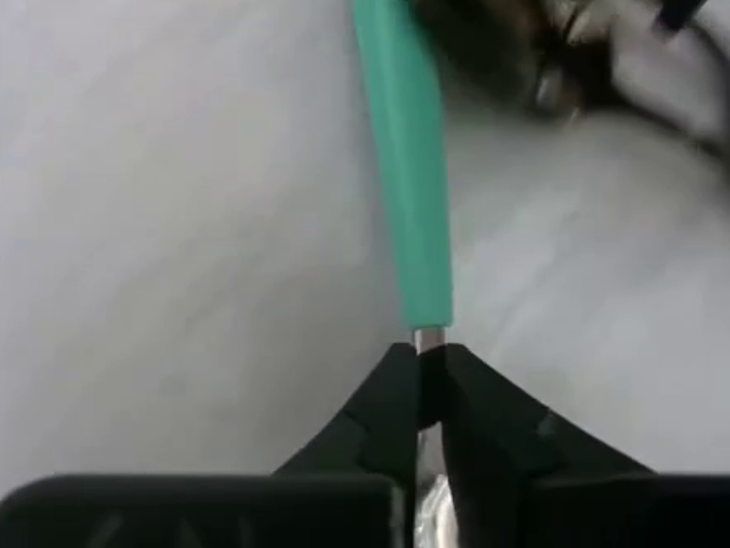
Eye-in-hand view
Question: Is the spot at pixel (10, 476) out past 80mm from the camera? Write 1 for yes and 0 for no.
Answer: 1

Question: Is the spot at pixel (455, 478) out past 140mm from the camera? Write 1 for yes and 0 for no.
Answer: 0

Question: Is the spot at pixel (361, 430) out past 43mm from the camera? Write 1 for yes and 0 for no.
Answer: 1

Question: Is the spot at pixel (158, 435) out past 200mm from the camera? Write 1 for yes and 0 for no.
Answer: 0

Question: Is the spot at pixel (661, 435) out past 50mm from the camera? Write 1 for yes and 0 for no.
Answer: 1

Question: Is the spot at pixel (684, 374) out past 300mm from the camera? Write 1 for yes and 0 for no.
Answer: 0

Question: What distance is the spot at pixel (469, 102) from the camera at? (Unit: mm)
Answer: 117

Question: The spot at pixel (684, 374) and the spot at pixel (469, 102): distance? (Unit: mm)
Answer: 77

